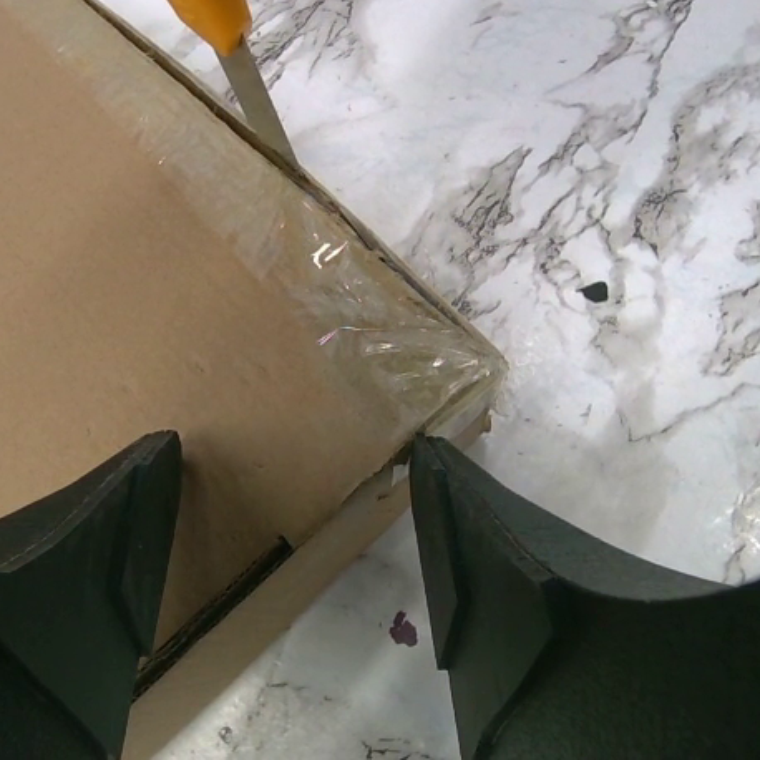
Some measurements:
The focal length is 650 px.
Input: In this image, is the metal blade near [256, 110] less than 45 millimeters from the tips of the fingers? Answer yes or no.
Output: no
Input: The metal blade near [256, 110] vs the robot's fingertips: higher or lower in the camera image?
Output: higher
